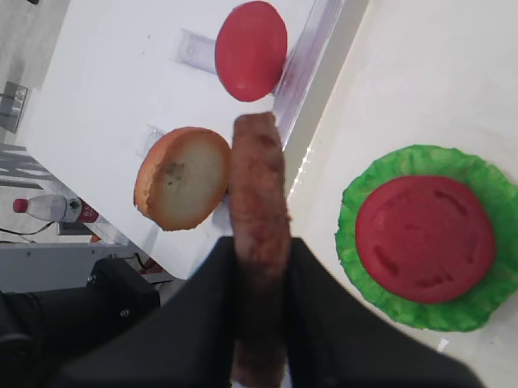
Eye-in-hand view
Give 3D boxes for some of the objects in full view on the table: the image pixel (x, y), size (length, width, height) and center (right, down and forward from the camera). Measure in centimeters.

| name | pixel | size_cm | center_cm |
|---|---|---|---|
| bread bun | [182, 179] | [9.0, 1.6, 10.2] | [-5.7, -1.2, 35.0] |

